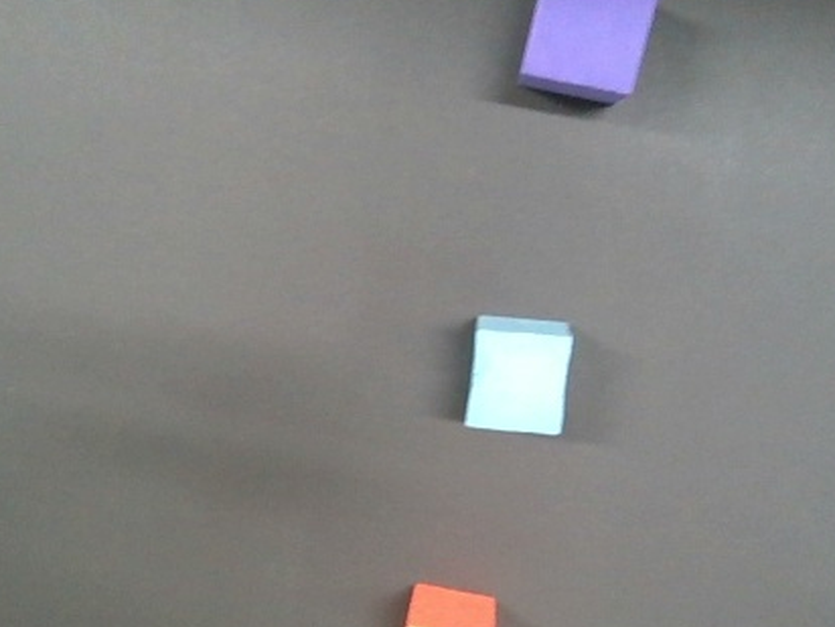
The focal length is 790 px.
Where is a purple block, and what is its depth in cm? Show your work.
Location: (594, 17)
Edges: (533, 15), (645, 42)
Size in pixels = sqrt((645 - 533)^2 + (42 - 15)^2) = 115 px
Physical size ≈ 6.2 cm
Depth = focal length * physical size / size in pixels = 790 * 6.2 / 115 = 42.6 cm
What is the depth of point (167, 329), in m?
0.565
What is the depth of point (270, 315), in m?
0.551
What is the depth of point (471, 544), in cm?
58.1
